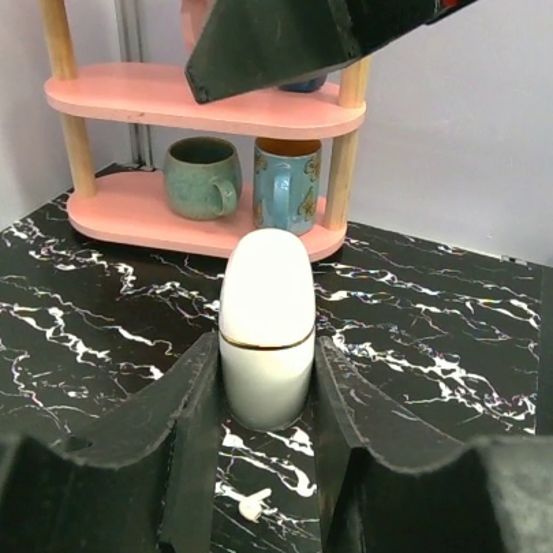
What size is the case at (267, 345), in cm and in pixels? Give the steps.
True size ≈ 4.9 cm
Edges: (267, 228), (267, 430)
Size in pixels = 430 - 228 = 202 px
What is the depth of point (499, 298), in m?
0.667
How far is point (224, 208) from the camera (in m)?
0.705
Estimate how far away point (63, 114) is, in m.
0.677
